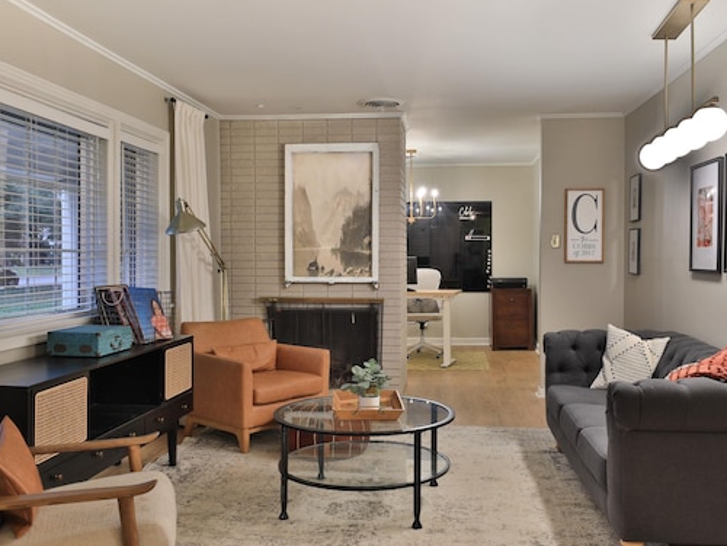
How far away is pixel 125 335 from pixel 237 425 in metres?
1.10

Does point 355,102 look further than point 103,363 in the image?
Yes

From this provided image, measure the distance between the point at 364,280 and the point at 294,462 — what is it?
8.54 ft

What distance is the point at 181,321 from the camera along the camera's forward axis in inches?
204

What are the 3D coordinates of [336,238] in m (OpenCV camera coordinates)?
(-0.24, -0.32, 6.00)

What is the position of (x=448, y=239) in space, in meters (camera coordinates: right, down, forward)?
(1.21, -0.47, 9.26)

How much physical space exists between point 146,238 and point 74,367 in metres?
1.92

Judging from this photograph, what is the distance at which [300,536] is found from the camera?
3044 mm

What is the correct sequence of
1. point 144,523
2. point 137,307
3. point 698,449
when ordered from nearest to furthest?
point 144,523, point 698,449, point 137,307

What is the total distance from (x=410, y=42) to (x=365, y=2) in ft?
2.17

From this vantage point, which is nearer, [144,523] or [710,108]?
[144,523]

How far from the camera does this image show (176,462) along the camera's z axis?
163 inches

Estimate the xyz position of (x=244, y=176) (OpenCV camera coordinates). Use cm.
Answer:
(-109, -89, 611)

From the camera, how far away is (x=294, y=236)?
6.05 meters

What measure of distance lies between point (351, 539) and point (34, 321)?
2.01 meters

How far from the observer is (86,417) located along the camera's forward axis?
306 centimetres

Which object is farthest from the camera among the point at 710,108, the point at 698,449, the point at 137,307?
the point at 137,307

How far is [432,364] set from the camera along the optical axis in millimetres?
7824

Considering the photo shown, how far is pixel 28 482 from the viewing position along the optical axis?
222 cm

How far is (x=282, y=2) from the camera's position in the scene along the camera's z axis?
327 centimetres

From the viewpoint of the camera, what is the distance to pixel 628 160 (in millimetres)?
5636

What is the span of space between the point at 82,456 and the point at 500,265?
23.2 feet

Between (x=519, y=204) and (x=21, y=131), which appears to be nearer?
(x=21, y=131)
